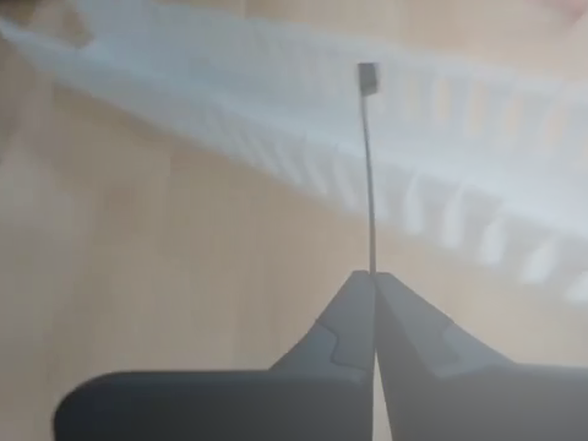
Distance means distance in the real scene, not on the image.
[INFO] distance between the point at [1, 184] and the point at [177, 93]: 0.172 m
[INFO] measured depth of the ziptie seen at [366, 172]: 0.139 m
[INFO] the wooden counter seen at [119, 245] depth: 0.216 m
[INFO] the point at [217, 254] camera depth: 0.192 m
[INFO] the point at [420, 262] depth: 0.156 m
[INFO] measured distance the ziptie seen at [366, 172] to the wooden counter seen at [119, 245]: 0.143 m
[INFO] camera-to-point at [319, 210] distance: 0.185 m
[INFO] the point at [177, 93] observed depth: 0.184 m
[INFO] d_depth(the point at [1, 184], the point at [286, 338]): 0.118 m
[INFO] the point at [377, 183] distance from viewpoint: 0.144 m
